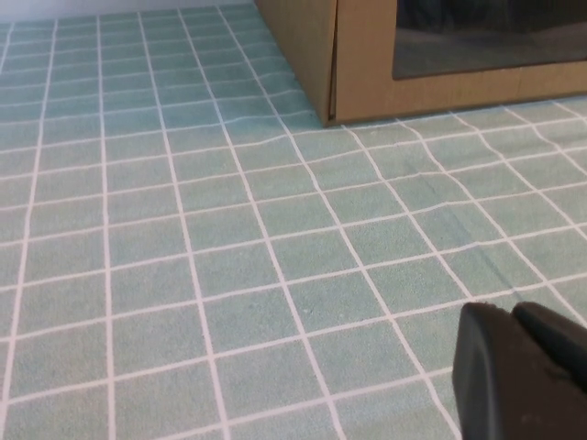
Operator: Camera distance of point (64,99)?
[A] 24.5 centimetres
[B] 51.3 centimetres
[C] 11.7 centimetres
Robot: B
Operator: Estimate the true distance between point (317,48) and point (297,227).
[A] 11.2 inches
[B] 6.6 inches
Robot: B
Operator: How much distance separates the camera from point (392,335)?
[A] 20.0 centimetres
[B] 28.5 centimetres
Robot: B
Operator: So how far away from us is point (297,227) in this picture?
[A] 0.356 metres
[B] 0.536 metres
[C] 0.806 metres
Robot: A
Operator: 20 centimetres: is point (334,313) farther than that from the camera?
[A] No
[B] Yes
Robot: B
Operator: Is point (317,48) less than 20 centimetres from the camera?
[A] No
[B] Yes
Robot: A
